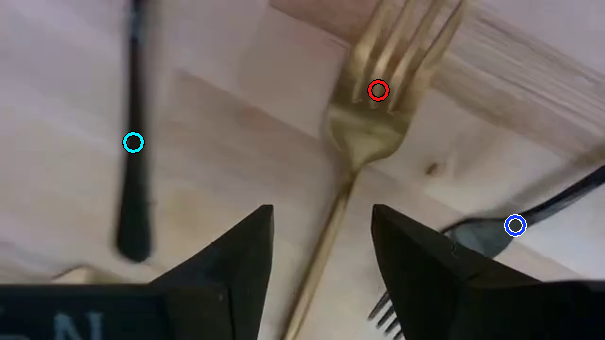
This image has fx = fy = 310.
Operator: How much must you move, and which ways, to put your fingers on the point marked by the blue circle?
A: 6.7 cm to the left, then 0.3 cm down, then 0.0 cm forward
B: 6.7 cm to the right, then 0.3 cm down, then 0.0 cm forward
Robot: B: 6.7 cm to the right, then 0.3 cm down, then 0.0 cm forward
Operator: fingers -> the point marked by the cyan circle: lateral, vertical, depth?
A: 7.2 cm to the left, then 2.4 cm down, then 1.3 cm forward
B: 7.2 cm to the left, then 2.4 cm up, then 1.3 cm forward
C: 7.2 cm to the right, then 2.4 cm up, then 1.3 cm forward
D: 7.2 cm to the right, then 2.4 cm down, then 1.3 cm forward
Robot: B: 7.2 cm to the left, then 2.4 cm up, then 1.3 cm forward
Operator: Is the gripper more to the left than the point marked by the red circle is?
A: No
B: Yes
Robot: B: Yes
